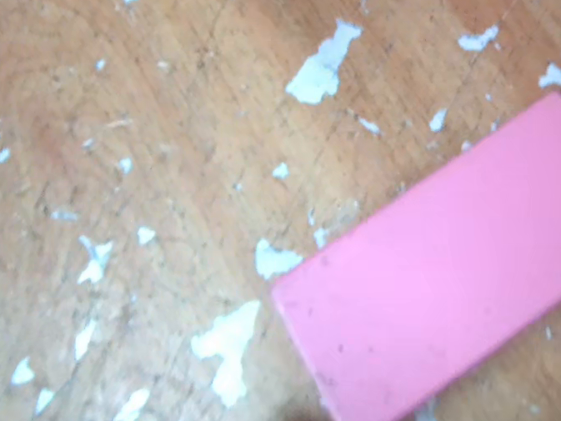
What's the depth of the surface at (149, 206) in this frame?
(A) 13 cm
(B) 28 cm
A
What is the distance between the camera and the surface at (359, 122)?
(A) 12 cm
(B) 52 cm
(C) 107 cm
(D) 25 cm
A
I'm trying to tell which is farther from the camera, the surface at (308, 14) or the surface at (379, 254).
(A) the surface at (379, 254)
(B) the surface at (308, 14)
B
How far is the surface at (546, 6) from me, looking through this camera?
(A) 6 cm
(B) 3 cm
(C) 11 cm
C
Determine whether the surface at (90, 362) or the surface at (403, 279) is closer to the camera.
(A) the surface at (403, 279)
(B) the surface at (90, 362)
A
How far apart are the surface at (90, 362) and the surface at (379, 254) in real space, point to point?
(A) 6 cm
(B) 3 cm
A
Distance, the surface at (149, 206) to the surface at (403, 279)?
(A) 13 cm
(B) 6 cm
B
